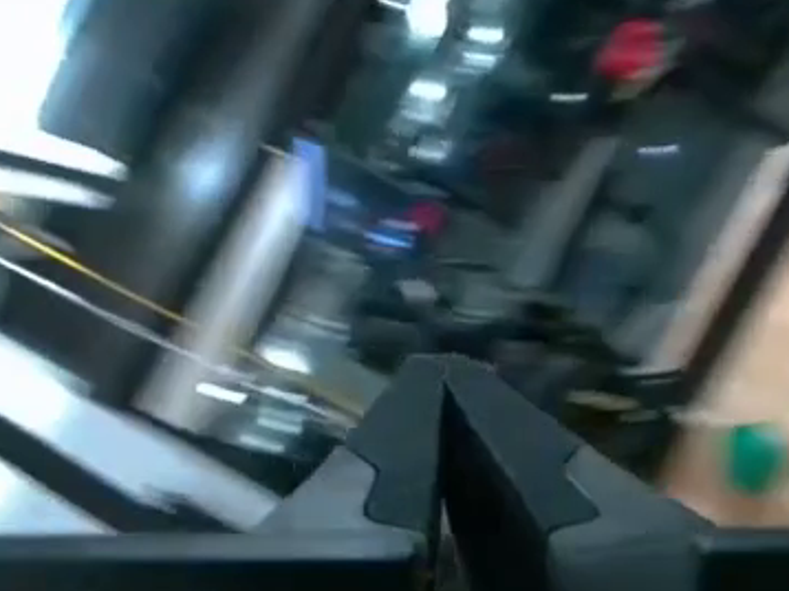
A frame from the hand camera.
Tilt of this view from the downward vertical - 89 degrees
